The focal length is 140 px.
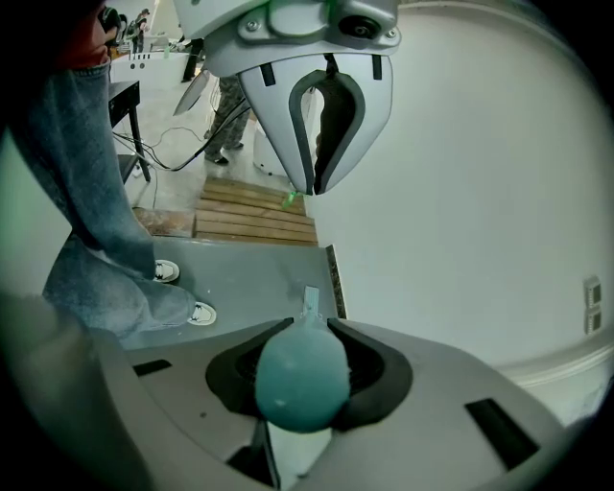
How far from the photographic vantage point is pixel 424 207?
2.333 ft

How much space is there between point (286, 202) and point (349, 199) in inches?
27.45

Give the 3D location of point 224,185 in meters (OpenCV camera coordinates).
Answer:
(-0.875, -0.628, 1.339)

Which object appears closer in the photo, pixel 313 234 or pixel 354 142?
pixel 354 142

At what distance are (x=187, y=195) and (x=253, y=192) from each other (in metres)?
0.70

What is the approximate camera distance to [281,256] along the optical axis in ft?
3.81

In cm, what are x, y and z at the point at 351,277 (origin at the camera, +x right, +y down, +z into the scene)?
(35.5, 26.7, 115.8)

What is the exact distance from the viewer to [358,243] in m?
1.13

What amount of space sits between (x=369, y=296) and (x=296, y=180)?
1.09 meters

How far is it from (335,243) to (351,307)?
590 millimetres

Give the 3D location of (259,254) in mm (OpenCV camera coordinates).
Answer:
(-373, 71, 1073)

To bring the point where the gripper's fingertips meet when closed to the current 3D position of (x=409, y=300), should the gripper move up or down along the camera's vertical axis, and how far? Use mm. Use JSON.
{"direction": "down", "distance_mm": 289}

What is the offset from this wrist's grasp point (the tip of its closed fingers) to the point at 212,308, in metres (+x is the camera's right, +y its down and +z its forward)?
(-0.580, 0.333, 0.648)

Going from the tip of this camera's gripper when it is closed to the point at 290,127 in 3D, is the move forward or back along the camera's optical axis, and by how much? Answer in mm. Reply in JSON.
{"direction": "back", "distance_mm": 27}

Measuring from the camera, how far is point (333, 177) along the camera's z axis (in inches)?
4.66

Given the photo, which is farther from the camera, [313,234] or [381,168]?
[313,234]

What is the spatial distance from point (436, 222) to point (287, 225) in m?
1.23

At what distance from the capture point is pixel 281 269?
111.8 cm

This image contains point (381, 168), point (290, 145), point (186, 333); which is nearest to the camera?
point (290, 145)

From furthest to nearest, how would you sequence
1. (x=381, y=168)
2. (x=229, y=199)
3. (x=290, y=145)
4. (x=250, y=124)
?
(x=250, y=124), (x=229, y=199), (x=381, y=168), (x=290, y=145)

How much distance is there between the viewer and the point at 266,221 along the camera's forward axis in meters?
1.34

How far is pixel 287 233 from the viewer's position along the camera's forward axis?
141.0cm

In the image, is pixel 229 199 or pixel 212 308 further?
pixel 229 199

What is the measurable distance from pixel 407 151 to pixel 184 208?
1.91 metres

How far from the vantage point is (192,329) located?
2.135 feet

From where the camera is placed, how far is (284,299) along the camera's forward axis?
3.400 feet

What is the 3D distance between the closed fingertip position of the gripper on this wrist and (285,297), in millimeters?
1013
